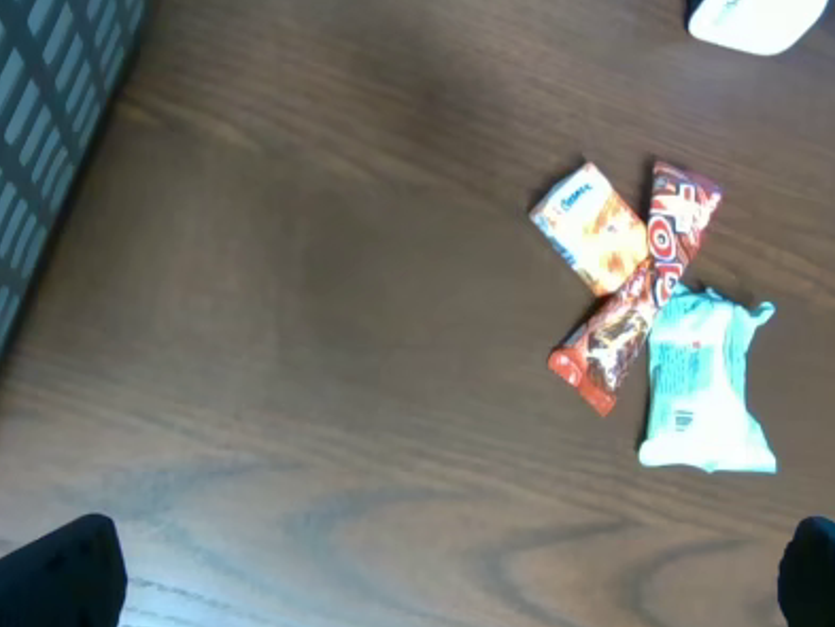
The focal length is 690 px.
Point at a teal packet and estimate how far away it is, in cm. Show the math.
Pixel: (704, 434)
Edges: (706, 470), (720, 297)
Span in the image = √((720 - 706)² + (470 - 297)²) = 174 px
Physical span ≈ 11.9 cm
Depth = focal length · physical span / span in the image = 690 · 11.9 / 174 = 47.2 cm
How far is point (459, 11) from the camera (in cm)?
48.6
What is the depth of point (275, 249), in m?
0.42
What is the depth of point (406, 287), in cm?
43.9
